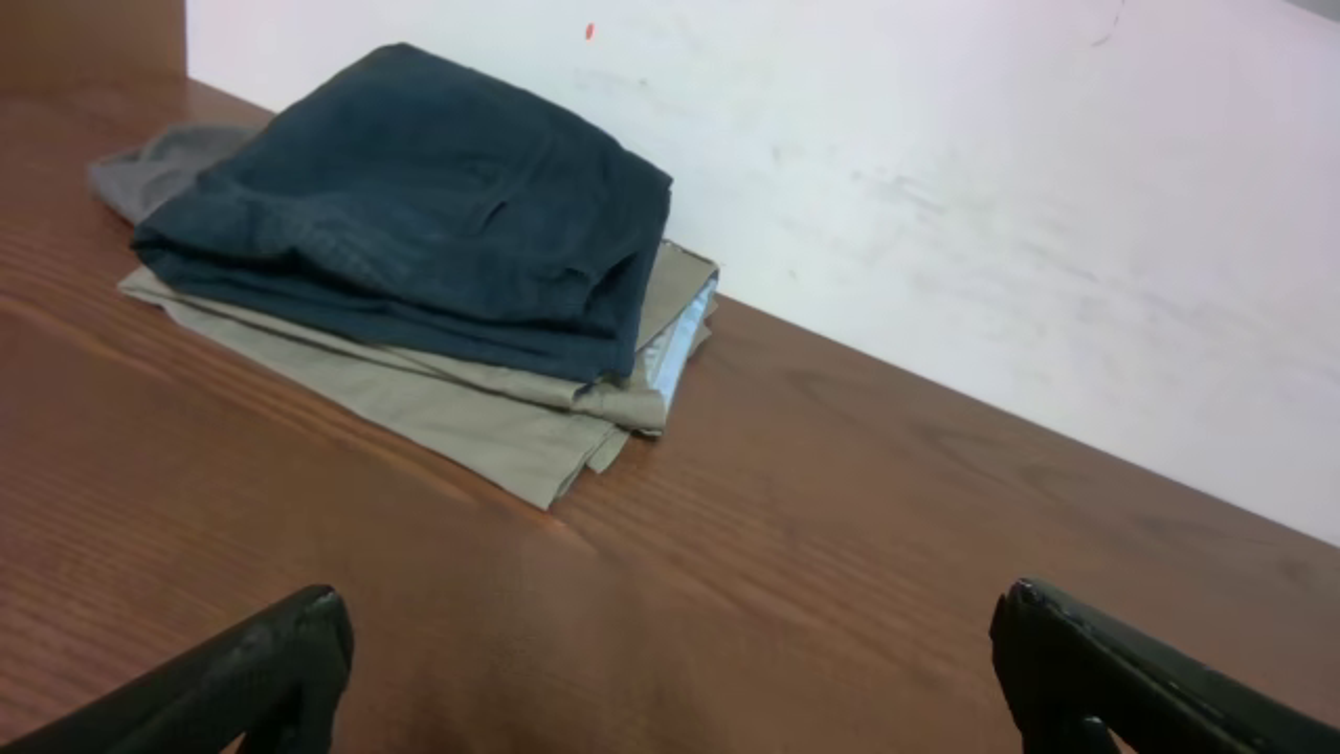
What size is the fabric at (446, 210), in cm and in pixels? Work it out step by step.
Actual size ~ 25.2 cm
Endpoints: (235, 152), (649, 266)
Apparent size = sqrt((649 - 235)**2 + (266 - 152)**2) = 429 px
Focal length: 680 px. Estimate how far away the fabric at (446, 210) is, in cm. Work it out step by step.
Depth = focal length * actual size / apparent size = 680 * 25.2 / 429 = 39.9 cm
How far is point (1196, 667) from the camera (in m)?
0.070
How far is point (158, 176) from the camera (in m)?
0.401
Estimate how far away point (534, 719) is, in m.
0.249
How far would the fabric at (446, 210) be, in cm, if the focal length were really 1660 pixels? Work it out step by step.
Depth = focal length * actual size / apparent size = 1660 * 25.2 / 429 = 97.5 cm
